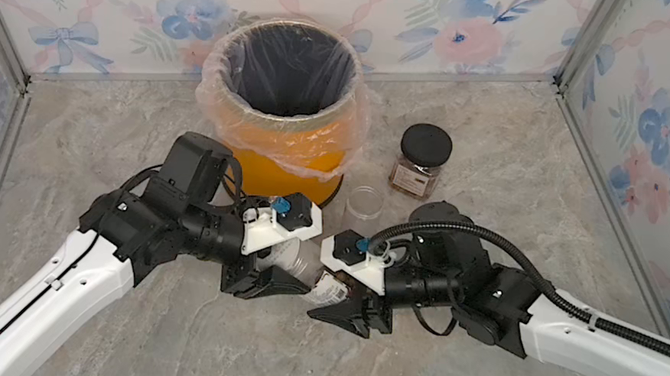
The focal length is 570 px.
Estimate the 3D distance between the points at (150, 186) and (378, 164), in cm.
61.0
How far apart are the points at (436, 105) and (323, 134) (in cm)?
45.3
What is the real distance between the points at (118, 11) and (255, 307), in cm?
63.3
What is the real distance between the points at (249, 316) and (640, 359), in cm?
54.5
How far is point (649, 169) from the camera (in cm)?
101.3
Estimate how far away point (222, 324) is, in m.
0.90
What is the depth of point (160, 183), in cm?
58.9
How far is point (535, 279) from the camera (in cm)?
54.8
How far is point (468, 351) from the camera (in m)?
0.87
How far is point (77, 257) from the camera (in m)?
0.50
